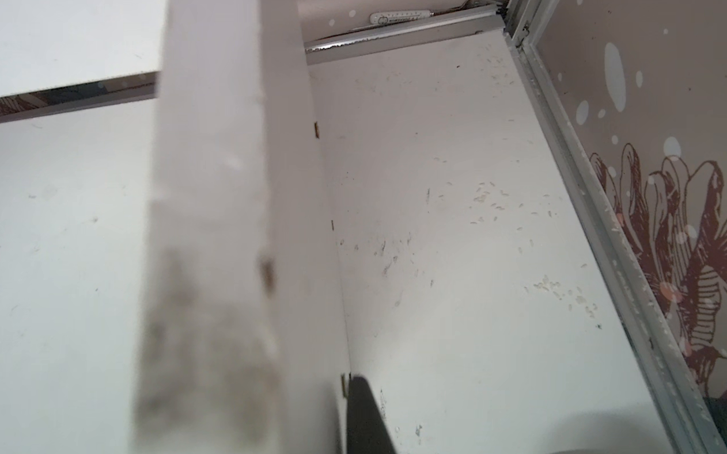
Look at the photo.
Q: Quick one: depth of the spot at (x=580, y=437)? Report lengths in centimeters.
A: 36.7 centimeters
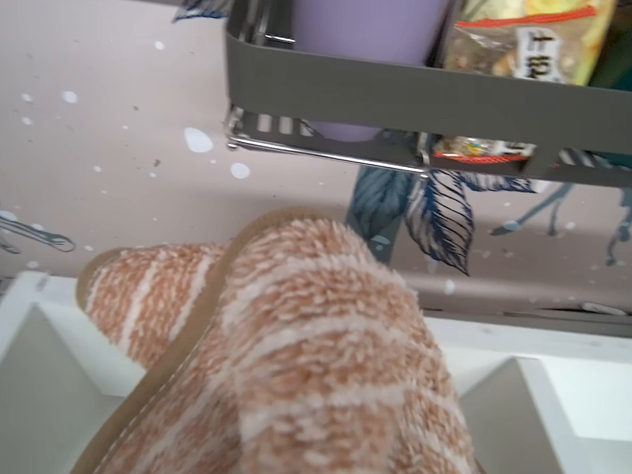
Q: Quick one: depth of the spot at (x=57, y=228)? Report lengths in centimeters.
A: 48.5 centimeters
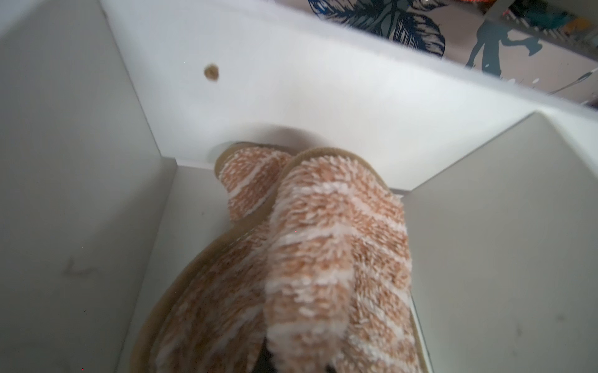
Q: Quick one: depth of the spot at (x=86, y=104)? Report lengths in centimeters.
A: 6.8 centimeters
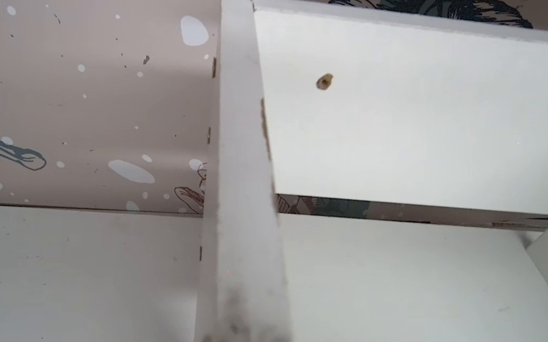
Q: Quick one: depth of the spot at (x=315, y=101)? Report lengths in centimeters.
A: 14.9 centimeters
